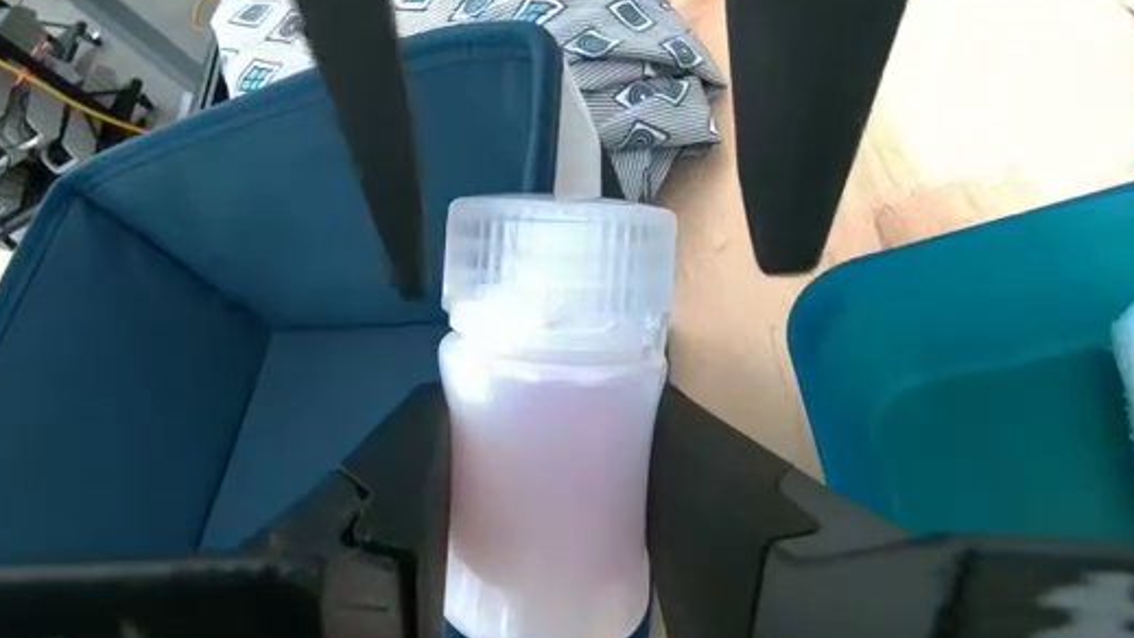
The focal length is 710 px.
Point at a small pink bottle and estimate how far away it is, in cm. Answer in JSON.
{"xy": [560, 263], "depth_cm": 8.7}
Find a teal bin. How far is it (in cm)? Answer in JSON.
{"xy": [949, 337], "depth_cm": 18.9}
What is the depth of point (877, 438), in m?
0.208
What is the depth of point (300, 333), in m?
0.374
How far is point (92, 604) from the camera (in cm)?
3.6
